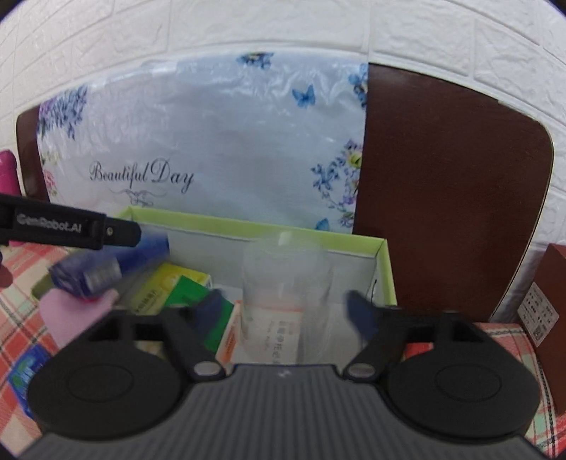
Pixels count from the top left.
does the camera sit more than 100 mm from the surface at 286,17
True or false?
True
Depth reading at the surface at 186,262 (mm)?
It's about 278 mm away.
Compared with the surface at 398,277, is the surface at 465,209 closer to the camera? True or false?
True
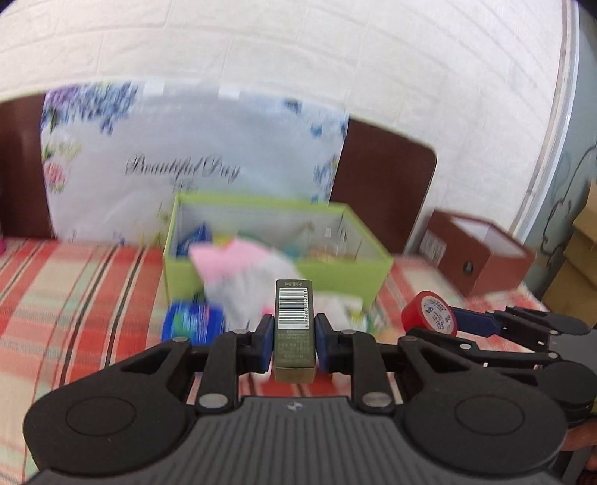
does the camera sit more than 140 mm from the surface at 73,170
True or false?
True
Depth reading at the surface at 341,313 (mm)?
It's about 267 mm away.
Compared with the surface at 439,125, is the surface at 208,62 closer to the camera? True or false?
True
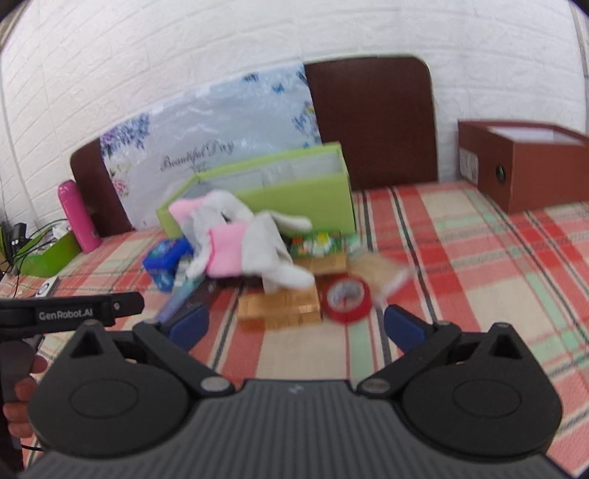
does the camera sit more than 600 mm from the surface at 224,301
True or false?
False
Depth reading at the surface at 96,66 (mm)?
It's about 409 mm away.
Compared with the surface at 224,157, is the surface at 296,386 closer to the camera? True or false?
True
